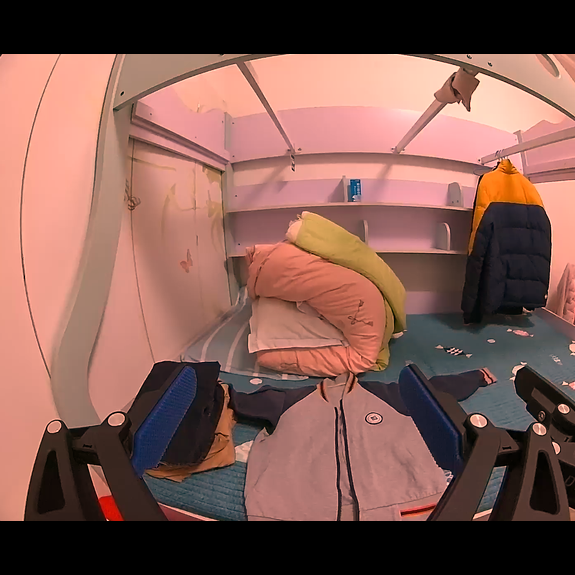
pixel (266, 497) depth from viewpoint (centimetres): 38.3
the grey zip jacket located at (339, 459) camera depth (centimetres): 48.4
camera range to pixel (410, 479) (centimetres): 37.8
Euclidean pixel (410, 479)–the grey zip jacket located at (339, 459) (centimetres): 17.8
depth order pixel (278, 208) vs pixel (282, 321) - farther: pixel (278, 208)
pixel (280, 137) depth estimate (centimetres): 121.8
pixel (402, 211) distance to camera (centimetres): 120.0
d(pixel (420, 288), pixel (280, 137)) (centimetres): 114.8
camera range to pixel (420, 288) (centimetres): 130.2
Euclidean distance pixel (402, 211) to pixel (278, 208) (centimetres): 65.7
